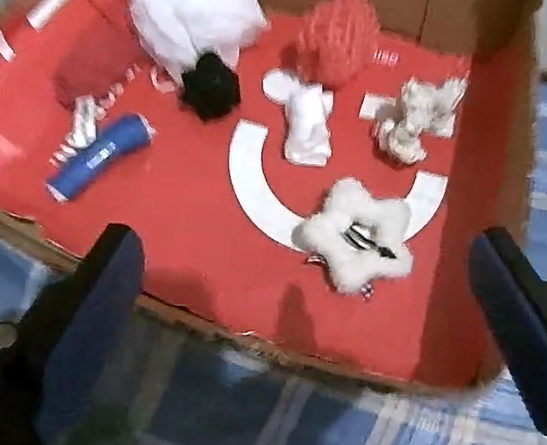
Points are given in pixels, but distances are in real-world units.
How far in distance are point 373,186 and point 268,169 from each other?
0.213 feet

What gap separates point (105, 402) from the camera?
0.246 metres

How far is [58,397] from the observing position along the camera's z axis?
0.075 meters

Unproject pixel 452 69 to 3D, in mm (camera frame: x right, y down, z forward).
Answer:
(134, -110, 352)

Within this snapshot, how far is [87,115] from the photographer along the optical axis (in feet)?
1.070

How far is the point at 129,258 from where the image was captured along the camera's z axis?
0.108 metres

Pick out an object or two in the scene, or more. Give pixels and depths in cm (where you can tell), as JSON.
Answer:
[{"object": "small cream plush", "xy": [413, 115], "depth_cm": 28.7}, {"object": "white star plush", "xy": [356, 223], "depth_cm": 27.6}, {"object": "white mesh pouf", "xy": [195, 12]}, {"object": "red pouf", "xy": [336, 46], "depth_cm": 30.1}, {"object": "blue roll", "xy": [101, 163], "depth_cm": 30.4}, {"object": "cardboard box", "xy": [514, 84]}]

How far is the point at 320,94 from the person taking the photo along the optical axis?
0.318m

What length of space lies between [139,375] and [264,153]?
0.155 m

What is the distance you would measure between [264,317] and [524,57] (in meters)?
0.216

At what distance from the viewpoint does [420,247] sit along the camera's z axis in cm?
28.5

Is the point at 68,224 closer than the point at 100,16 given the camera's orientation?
Yes

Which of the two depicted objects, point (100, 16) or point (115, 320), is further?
point (100, 16)

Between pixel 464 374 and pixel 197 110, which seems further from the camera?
pixel 197 110

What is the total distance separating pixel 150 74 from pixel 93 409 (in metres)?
0.237

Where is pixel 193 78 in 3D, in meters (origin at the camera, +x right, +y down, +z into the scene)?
(-0.051, -0.089, 0.307)

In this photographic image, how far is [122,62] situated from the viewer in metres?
0.339

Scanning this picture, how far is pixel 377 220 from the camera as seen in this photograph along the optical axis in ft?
0.909
